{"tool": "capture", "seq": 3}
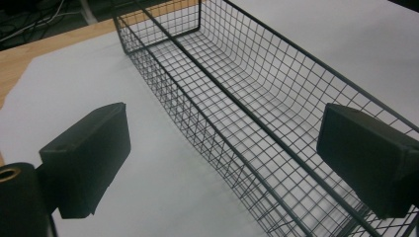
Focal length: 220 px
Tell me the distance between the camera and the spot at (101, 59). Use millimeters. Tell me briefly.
337 mm, roughly.

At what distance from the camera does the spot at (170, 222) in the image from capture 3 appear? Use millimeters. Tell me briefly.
Around 208 mm.

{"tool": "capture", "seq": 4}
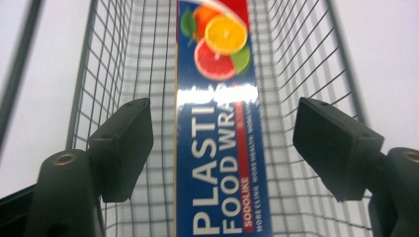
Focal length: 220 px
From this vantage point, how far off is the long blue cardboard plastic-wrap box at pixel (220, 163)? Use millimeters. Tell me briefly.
Around 118 mm.

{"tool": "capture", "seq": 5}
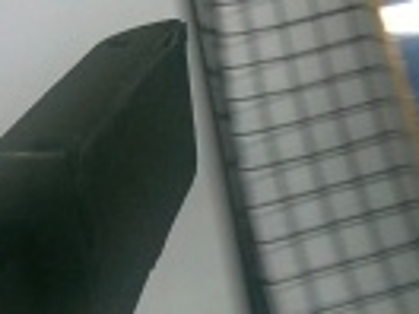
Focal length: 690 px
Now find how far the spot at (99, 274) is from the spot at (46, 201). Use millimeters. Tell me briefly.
Just about 10 mm.

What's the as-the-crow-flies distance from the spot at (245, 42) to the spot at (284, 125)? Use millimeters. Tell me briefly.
~36 mm

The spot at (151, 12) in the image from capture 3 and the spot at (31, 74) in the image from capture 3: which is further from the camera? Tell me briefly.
the spot at (151, 12) in the image from capture 3

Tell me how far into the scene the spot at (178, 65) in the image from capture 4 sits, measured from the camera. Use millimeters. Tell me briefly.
137 mm.

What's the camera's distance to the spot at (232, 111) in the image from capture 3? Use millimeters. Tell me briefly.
Around 284 mm.

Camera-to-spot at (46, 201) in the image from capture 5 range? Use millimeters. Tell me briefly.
That's 79 mm.

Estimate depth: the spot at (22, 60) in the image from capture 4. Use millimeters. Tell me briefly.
About 201 mm.

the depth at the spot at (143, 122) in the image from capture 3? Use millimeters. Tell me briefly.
Approximately 273 mm.

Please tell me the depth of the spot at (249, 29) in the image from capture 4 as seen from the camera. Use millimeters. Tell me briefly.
Looks like 147 mm.

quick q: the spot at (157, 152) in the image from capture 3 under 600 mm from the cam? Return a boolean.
true

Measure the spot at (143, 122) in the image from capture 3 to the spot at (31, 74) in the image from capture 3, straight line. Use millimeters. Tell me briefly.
The distance is about 194 mm.

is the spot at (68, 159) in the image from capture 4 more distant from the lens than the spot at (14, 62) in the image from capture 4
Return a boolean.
false

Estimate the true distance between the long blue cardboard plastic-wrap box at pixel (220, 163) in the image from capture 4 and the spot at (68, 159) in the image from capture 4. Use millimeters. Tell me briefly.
Around 72 mm, point to point.

